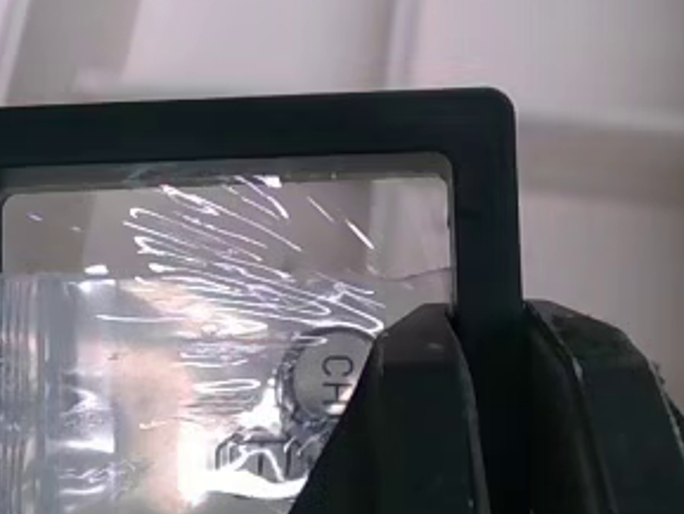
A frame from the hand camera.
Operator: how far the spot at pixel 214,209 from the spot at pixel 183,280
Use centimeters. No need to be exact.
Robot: ~1 centimeter
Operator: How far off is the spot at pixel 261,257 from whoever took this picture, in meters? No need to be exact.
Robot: The depth is 0.11 meters.
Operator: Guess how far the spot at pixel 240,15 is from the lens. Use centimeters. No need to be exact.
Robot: Approximately 25 centimeters.
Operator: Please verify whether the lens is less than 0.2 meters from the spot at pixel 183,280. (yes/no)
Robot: yes
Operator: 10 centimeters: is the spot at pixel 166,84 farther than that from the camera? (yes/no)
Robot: yes
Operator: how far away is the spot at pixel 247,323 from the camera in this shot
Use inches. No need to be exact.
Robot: About 4 inches from the camera.
